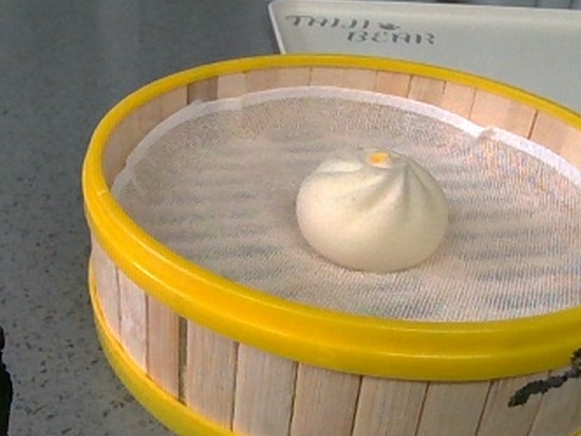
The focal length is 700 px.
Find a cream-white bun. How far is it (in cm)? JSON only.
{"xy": [373, 210], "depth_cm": 25.3}
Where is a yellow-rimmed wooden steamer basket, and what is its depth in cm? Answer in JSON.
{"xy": [373, 405], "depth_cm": 18.7}
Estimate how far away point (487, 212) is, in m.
0.305
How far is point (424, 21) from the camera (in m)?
0.682
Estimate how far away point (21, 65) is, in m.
0.526
